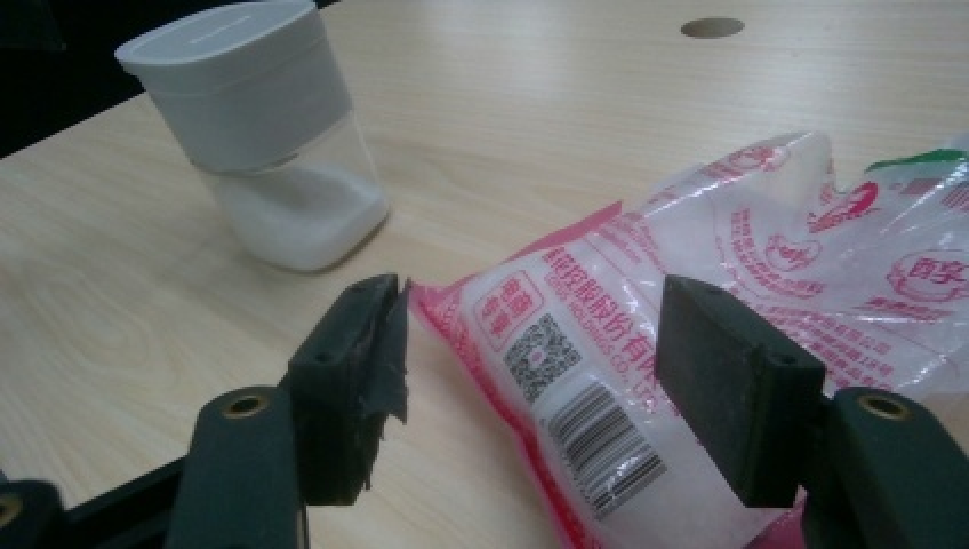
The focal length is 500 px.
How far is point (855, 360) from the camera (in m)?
0.118
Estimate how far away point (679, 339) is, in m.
0.091
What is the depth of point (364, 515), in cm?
16.8
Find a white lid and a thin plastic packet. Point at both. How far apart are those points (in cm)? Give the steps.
White lid: at (234, 67), depth ≈ 19.5 cm
Thin plastic packet: at (842, 261), depth ≈ 15.3 cm
Offset in the image plane ≈ 22.3 cm
Depth offset = 19.5 − 15.3 = 4.2 cm
Straight-line distance = √(offset in the image plane² + depth offset²) = √(22.3² + 4.2²) = 22.7 cm
